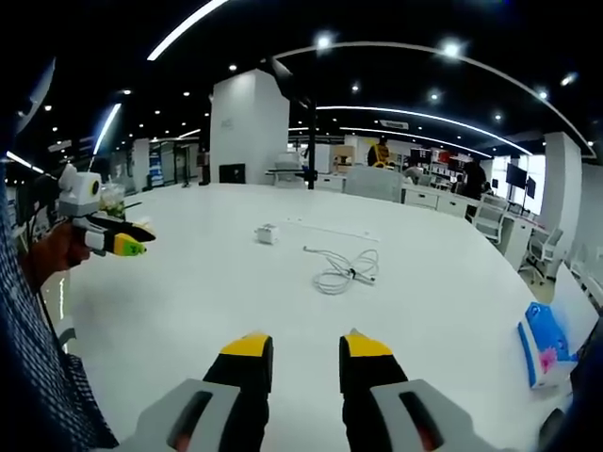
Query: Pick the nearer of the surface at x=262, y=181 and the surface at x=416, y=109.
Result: surface at x=262, y=181
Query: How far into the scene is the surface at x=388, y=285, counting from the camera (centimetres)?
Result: 29
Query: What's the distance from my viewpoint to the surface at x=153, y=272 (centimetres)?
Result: 28
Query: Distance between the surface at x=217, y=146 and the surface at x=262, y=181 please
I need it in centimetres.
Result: 102
